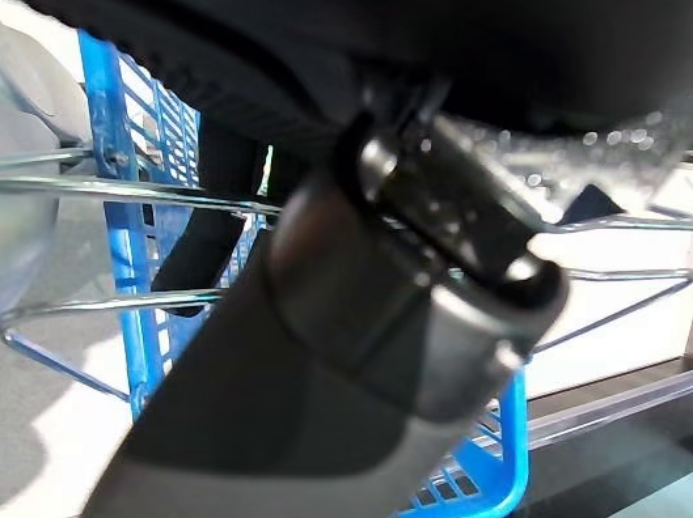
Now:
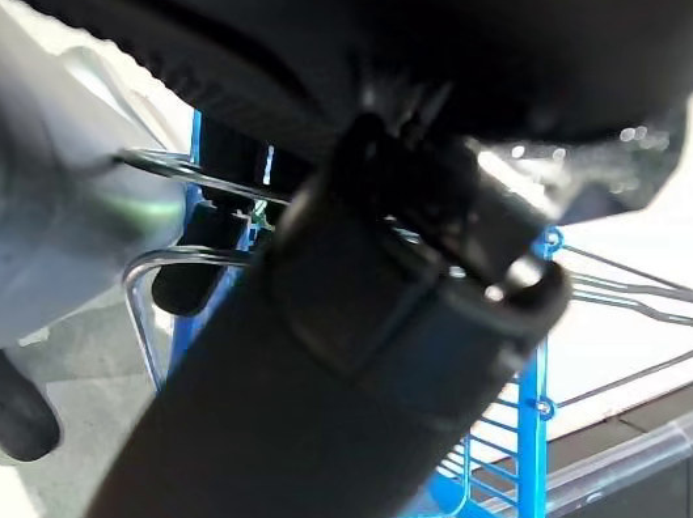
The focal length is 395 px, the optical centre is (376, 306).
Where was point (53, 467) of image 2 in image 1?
out of view
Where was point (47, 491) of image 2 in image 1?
out of view
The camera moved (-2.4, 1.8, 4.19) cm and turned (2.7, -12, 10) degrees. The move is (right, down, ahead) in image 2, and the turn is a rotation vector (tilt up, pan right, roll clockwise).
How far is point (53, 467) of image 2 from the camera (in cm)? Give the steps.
Same point in image 1: out of view, so can't triangulate
Depth ≈ 49.8 cm
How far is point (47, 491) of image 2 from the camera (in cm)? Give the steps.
Same point in image 1: out of view, so can't triangulate
Depth ≈ 49.9 cm
